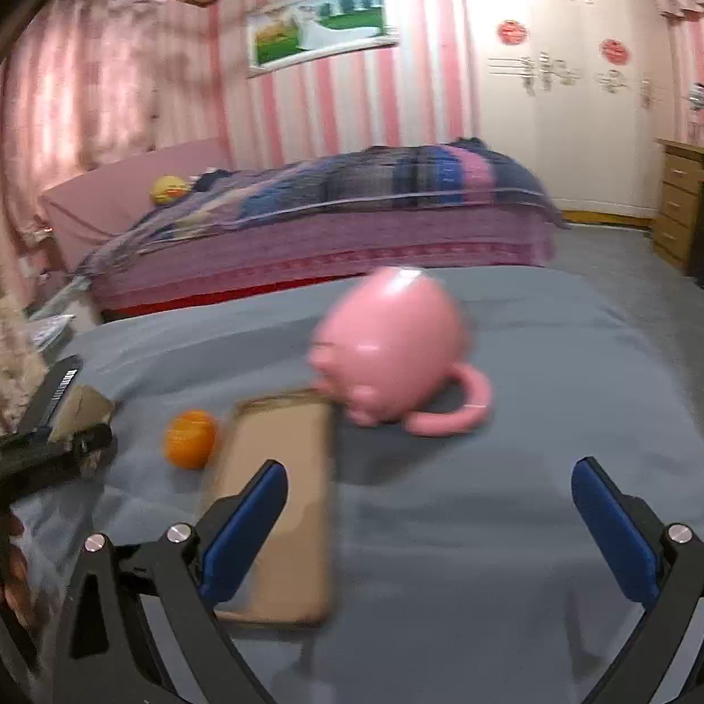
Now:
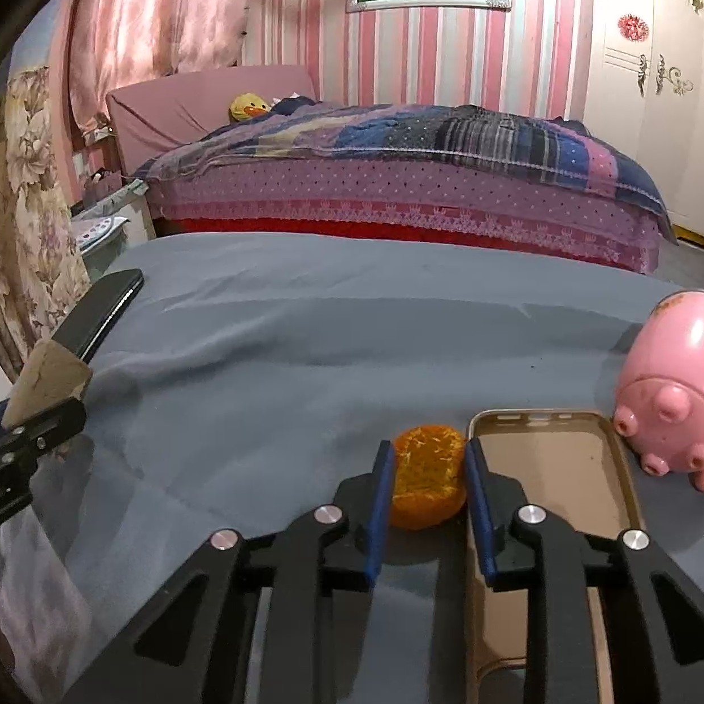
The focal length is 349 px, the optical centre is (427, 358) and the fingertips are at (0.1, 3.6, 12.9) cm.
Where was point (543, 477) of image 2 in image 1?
[270, 439]
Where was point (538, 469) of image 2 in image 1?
[269, 434]
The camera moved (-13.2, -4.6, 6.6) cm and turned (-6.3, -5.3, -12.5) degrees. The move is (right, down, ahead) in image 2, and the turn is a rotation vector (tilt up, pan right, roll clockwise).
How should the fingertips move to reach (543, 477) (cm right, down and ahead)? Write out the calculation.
In image 1: (270, 439)
Lens distortion: too large to triangulate
Depth ~ 13.9 cm
Right of the camera ~ 5.0 cm
Down from the camera ~ 5.1 cm
From the fingertips = (right, down, depth) - fingertips = (5.0, 5.1, 13.9) - (0.1, 3.6, 12.9) = (4.9, 1.5, 1.0) cm
If I closed now, would that point be between the fingertips? maybe
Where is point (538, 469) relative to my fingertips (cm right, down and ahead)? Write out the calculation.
In image 1: (269, 434)
Lens distortion: too large to triangulate
Depth ~ 14.1 cm
Right of the camera ~ 4.8 cm
Down from the camera ~ 4.8 cm
From the fingertips = (right, down, depth) - fingertips = (4.8, 4.8, 14.1) - (0.1, 3.6, 12.9) = (4.7, 1.2, 1.2) cm
If I closed now, would that point be between the fingertips? maybe
